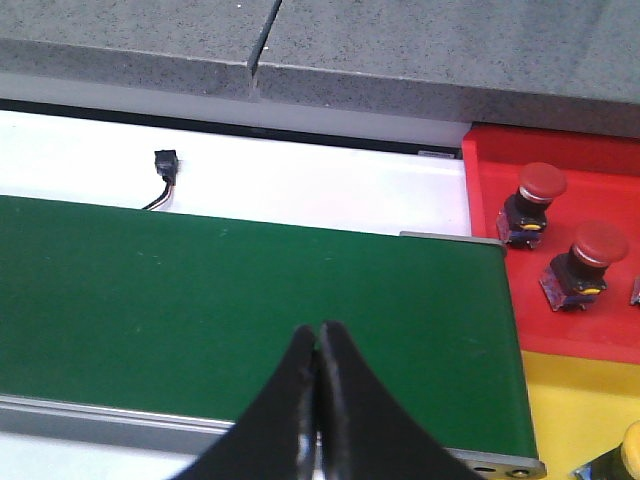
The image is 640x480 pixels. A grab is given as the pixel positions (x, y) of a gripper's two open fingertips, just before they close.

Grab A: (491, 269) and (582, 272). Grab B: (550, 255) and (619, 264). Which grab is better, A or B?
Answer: B

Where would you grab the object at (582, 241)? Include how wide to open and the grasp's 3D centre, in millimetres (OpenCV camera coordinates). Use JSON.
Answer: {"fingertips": [[542, 265], [630, 264]], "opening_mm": 68, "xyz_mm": [206, 28, 379]}

